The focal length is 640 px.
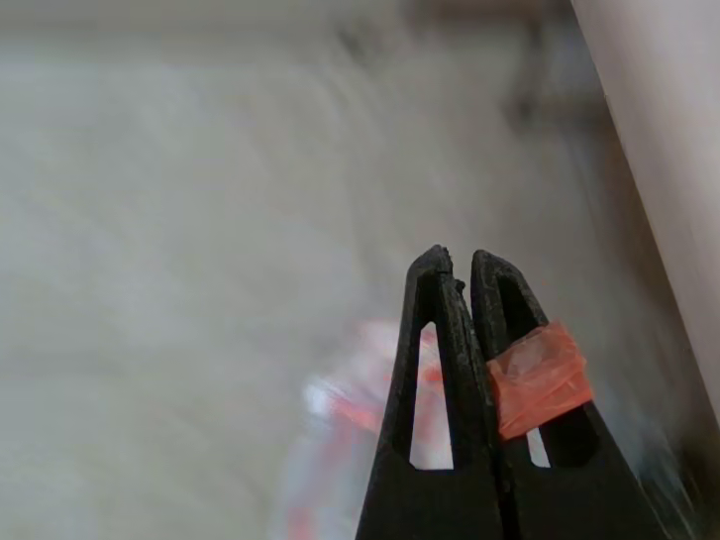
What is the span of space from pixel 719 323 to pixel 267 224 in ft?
1.831

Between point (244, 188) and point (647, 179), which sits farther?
point (244, 188)

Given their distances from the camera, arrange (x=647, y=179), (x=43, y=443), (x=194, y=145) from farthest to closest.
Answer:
(x=194, y=145)
(x=43, y=443)
(x=647, y=179)

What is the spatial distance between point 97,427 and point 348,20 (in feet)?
1.983

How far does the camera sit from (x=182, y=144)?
840mm

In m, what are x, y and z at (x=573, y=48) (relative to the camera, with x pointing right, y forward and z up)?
(0.323, 0.959, 0.336)

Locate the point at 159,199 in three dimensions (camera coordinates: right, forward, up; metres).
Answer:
(-0.242, 0.804, 0.084)

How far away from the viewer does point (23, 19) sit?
866mm

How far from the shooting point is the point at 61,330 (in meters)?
0.726

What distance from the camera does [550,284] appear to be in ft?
2.518

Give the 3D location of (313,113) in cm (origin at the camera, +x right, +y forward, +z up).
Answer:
(-6.2, 87.4, 20.8)

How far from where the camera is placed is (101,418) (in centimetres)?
68.8

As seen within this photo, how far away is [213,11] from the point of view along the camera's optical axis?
87.0cm

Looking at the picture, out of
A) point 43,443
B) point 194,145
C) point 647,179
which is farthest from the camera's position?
point 194,145

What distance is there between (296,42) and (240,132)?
168mm

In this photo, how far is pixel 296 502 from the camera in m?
0.652

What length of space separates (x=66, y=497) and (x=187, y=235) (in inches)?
12.25

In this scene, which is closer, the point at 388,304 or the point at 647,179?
the point at 647,179

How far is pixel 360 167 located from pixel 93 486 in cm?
47.7

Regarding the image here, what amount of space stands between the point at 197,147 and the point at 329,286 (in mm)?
256

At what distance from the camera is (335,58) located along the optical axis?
0.919m

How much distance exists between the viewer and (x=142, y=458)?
67.0cm

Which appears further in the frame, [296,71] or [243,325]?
[296,71]
